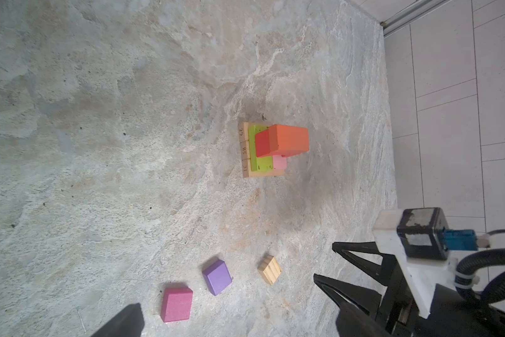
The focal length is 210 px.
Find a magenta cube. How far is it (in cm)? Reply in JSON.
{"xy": [176, 306], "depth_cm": 24.0}
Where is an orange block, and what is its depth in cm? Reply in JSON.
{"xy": [285, 140], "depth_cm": 26.8}
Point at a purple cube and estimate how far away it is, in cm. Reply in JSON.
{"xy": [216, 273], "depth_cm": 27.1}
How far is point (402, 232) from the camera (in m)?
0.183
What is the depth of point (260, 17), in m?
0.344
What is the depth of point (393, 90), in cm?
66.4
